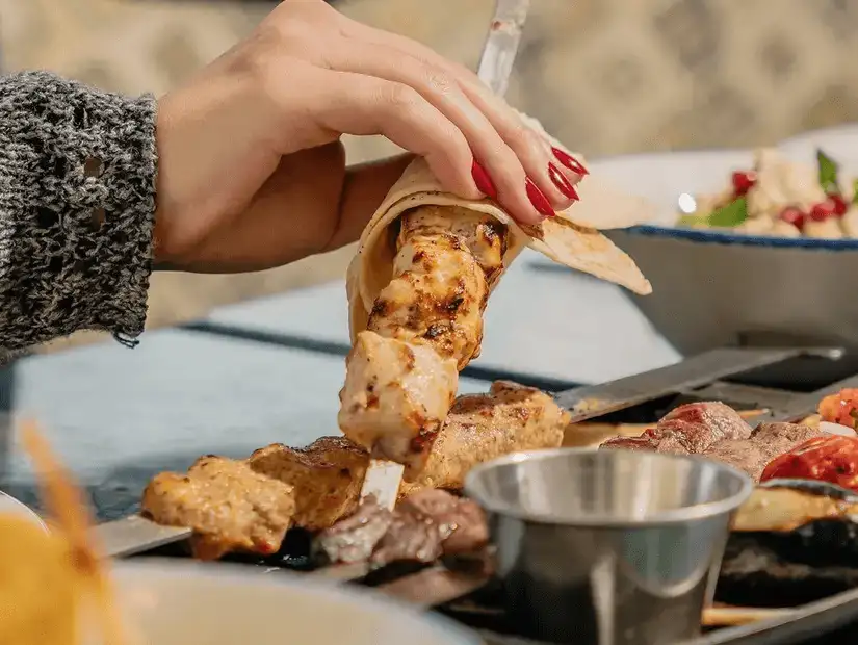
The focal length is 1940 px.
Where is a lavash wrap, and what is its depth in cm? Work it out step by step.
Location: (542, 237)
Edges: (359, 246), (652, 216)
Apparent span = sqrt((652 - 359)^2 + (246 - 216)^2) = 295 px
Physical span ≈ 10.2 cm
Depth = focal length * physical span / apparent span = 1940 * 10.2 / 295 = 67.1 cm
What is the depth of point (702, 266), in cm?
83.1
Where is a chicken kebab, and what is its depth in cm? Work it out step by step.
Location: (339, 481)
Edges: (152, 518), (567, 424)
Apparent span = sqrt((567 - 152)^2 + (518 - 424)^2) = 426 px
Physical span ≈ 12.6 cm
Depth = focal length * physical span / apparent span = 1940 * 12.6 / 426 = 57.4 cm
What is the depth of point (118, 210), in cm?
72.1
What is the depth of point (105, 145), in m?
0.716
